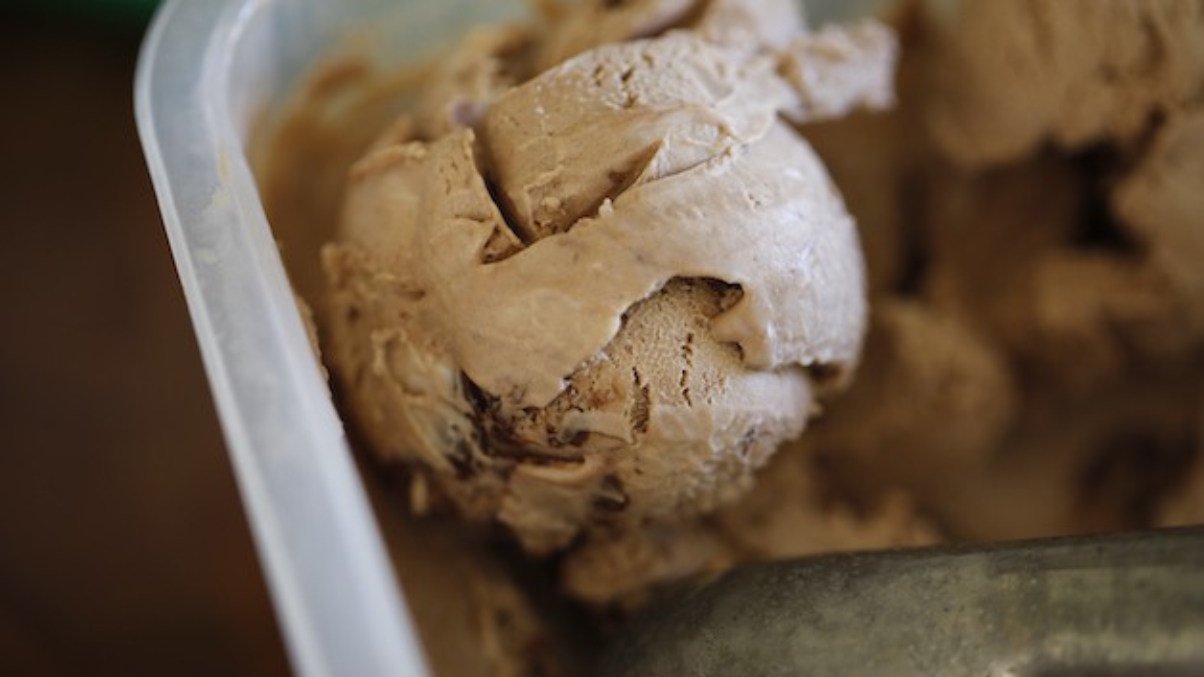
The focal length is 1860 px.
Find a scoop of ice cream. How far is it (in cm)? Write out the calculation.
Position in the image: (601, 288)
Endpoints: (355, 419), (888, 96)
Span in the image = √((888 − 355)² + (419 − 96)²) = 623 px
Physical span ≈ 6.3 cm
Distance = focal length × physical span / span in the image = 1860 × 6.3 / 623 = 18.8 cm
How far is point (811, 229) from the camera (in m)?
0.191
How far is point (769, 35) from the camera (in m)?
0.209
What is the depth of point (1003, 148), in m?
0.231
